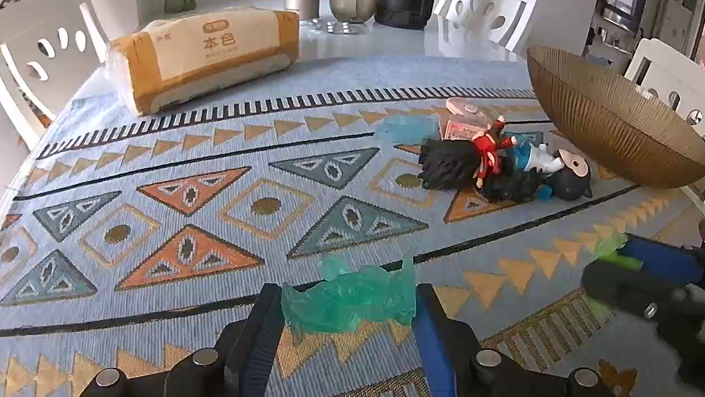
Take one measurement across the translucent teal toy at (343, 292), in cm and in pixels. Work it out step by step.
Real size ≈ 4.6 cm
Endpoints: (281, 298), (415, 287)
Size in the image = √((415 - 281)² + (298 - 287)²) = 134 px
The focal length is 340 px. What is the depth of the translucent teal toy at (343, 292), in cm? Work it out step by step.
Distance = focal length · real size / size in the image = 340 · 4.6 / 134 = 11.7 cm
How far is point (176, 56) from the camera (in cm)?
26.6
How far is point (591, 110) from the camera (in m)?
0.223
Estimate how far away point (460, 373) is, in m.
0.072
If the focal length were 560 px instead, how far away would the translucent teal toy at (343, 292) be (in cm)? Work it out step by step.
Distance = focal length · real size / size in the image = 560 · 4.6 / 134 = 19.2 cm
